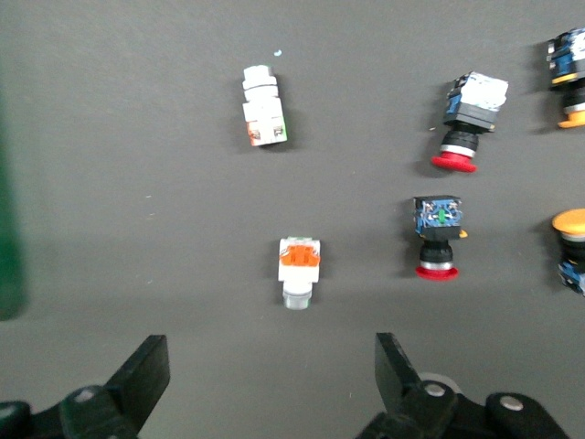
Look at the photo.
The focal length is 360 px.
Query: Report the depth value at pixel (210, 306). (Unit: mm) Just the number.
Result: 360
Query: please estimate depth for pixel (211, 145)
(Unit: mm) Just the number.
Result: 323
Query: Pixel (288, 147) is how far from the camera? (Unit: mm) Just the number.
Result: 324
